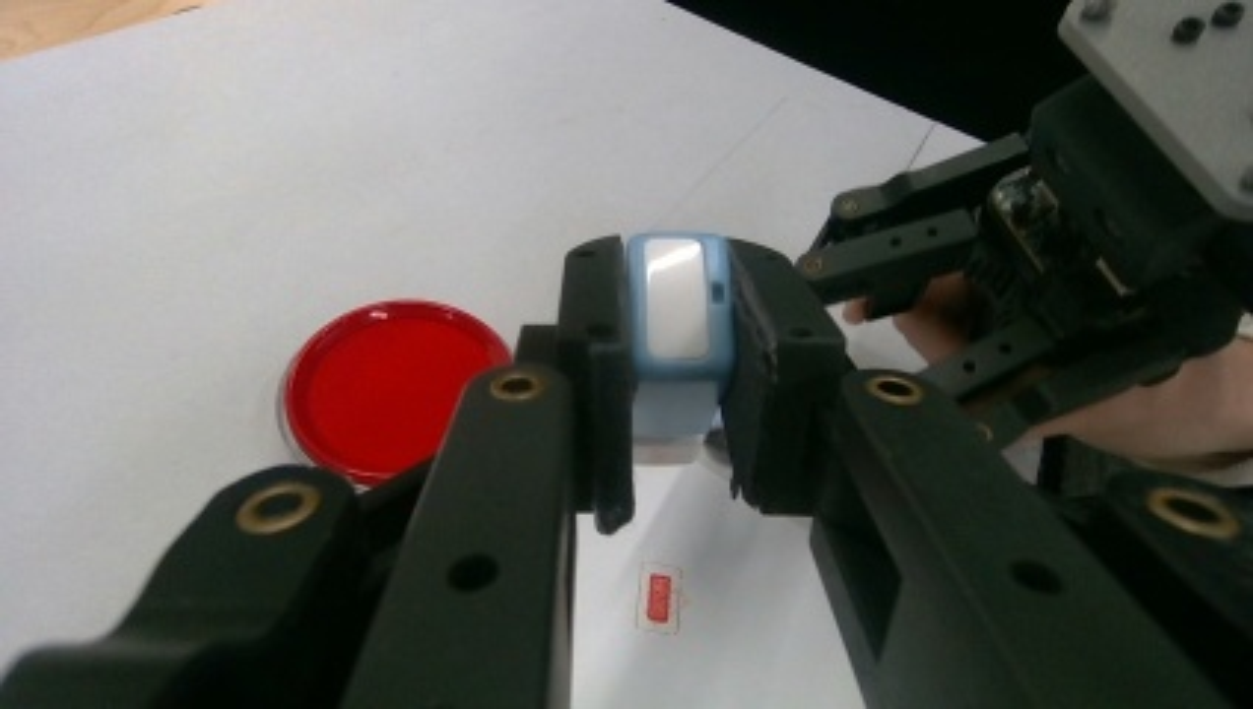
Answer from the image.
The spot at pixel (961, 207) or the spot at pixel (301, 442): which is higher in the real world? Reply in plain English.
It's the spot at pixel (961, 207).
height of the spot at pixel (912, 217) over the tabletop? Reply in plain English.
It's 10.0 centimetres up.
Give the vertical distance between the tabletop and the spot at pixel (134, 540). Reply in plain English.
It's 0.0 centimetres up.
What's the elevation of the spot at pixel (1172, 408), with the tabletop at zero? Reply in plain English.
Its height is 8.2 centimetres.
